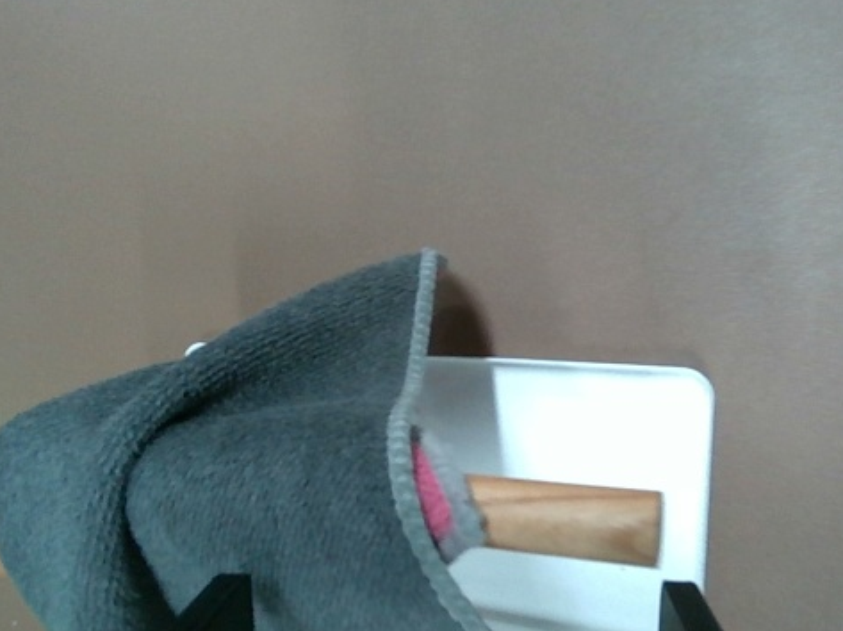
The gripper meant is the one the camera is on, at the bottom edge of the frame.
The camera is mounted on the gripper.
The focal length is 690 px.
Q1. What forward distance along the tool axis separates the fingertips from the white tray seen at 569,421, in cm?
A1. 10.6 cm

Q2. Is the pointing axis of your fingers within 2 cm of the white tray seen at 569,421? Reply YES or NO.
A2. NO

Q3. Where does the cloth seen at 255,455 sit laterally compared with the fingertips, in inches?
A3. left 1.8 in

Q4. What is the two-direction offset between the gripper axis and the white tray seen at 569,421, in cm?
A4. right 3.6 cm, up 2.8 cm

